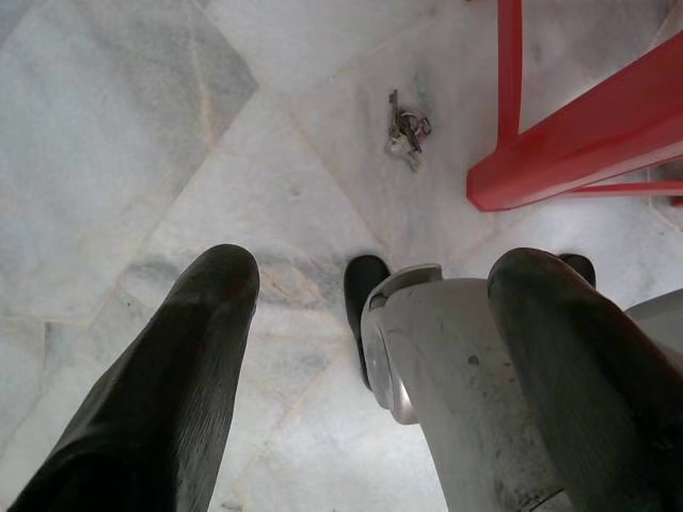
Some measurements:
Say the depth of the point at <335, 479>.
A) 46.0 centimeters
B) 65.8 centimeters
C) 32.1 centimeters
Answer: B
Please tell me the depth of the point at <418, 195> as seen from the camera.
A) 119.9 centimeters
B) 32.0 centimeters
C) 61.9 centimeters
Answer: C
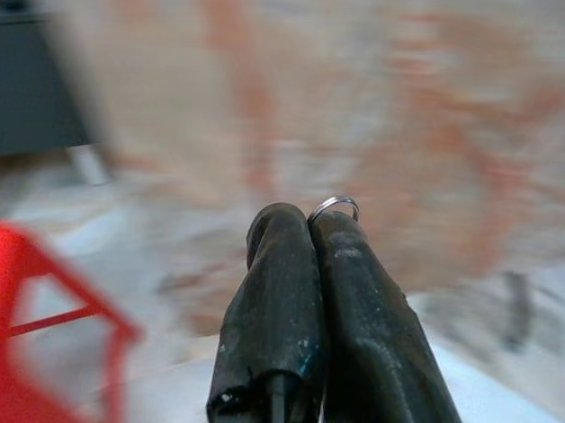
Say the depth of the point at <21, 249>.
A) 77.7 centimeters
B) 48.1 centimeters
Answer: B
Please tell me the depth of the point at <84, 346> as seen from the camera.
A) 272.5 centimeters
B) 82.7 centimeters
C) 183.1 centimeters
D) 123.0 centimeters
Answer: B
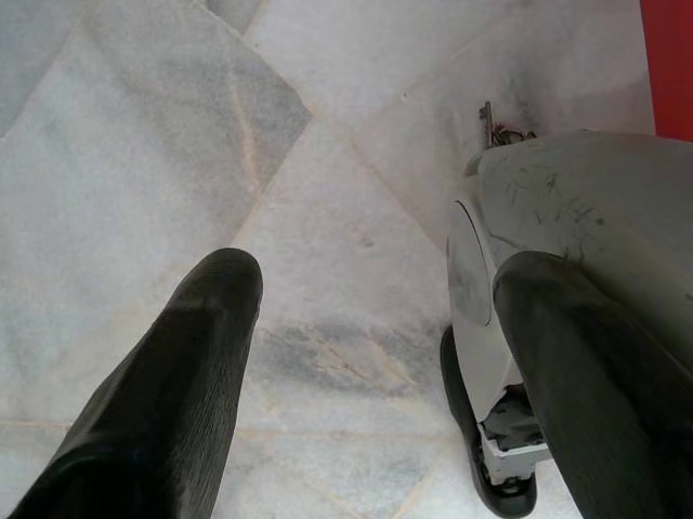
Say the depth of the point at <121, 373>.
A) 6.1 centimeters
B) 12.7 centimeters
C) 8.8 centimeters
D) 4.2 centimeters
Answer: A
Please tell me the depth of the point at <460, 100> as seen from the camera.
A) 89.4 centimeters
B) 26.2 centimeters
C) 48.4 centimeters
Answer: C
